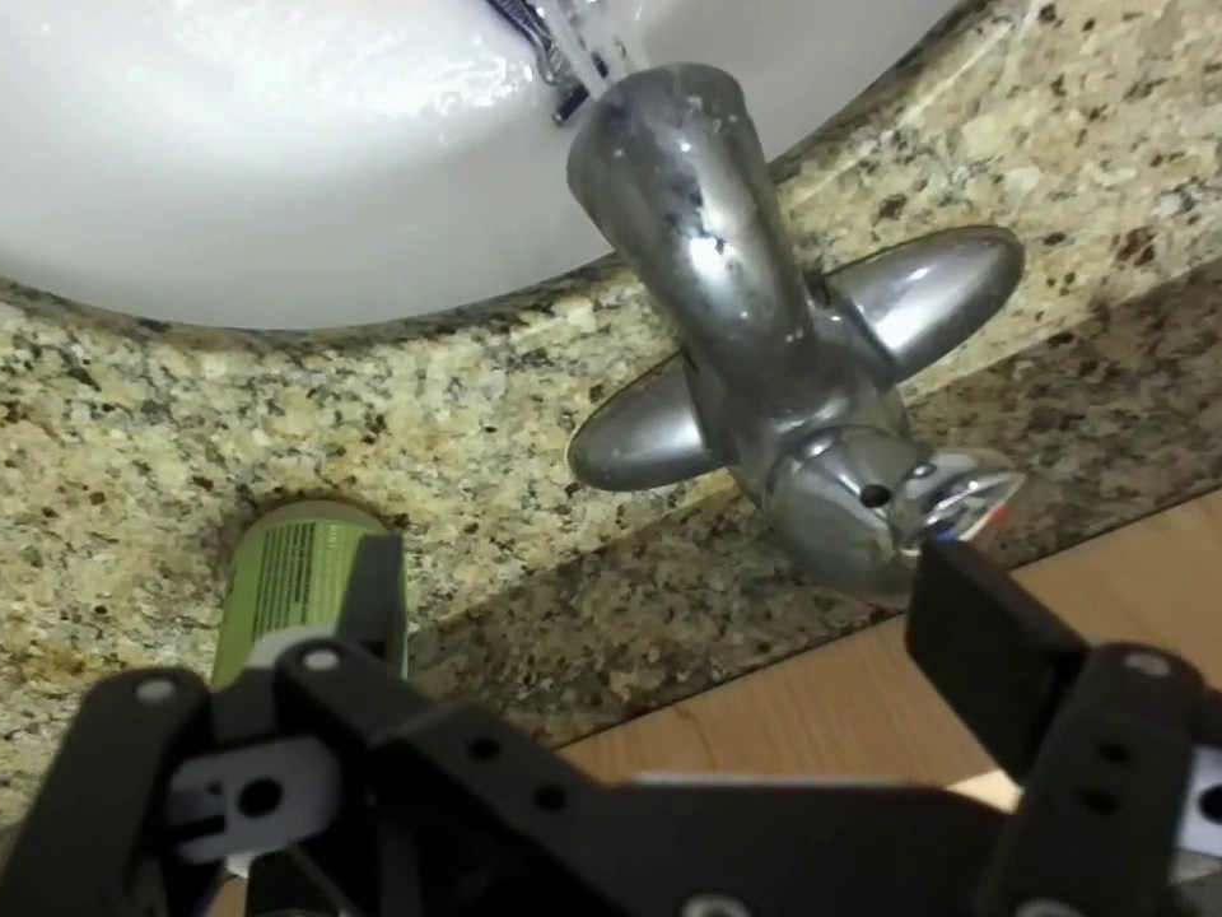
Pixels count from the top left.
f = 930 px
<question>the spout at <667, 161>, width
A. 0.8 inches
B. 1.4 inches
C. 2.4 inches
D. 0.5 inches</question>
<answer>B</answer>
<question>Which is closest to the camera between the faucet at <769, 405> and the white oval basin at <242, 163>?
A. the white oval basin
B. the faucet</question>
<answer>B</answer>
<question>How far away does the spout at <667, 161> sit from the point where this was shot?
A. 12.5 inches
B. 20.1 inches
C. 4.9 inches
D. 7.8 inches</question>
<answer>D</answer>
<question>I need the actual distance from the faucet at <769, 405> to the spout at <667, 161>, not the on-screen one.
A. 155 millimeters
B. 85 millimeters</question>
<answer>B</answer>
